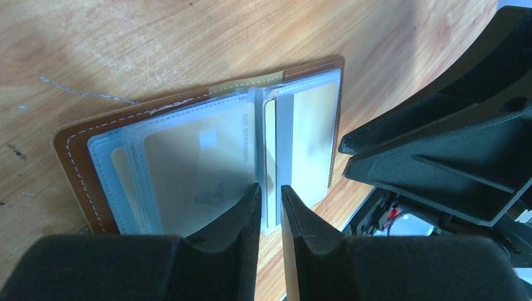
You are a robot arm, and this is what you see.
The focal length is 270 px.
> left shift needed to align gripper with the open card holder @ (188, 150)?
yes
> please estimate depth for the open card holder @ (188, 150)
116mm
